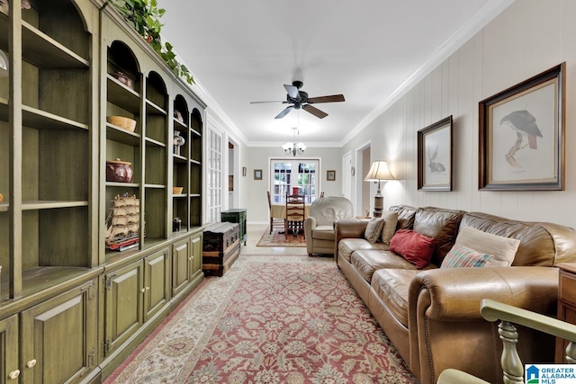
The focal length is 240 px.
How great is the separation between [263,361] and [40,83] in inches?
84.0

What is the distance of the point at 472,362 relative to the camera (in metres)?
1.20

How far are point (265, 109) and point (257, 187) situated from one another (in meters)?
3.52

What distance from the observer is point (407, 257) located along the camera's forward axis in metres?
2.24

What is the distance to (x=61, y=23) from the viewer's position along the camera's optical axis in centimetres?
136

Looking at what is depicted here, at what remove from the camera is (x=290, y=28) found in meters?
2.28

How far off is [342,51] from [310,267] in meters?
2.76

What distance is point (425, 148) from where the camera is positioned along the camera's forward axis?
118 inches

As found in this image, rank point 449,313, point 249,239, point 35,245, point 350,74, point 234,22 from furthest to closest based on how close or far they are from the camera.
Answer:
point 249,239 → point 350,74 → point 234,22 → point 35,245 → point 449,313

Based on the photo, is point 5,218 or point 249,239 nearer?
point 5,218

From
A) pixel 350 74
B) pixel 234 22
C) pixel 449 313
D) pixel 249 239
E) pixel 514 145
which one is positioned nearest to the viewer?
pixel 449 313

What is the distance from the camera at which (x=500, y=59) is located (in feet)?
6.34

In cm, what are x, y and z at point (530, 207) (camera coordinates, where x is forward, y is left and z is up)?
(172, -171, -11)

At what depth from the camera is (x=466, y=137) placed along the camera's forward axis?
7.65ft

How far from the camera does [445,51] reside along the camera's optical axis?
8.39ft

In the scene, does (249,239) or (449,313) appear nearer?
(449,313)

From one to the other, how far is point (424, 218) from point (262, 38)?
2.46 meters

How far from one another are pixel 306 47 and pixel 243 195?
5207 mm

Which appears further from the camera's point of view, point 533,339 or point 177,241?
point 177,241

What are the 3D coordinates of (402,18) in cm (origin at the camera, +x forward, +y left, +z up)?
(214, -101, 152)

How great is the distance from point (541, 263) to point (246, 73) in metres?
3.33

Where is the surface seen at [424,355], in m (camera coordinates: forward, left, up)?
(1.23, -0.69, -0.82)

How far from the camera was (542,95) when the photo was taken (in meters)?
1.61
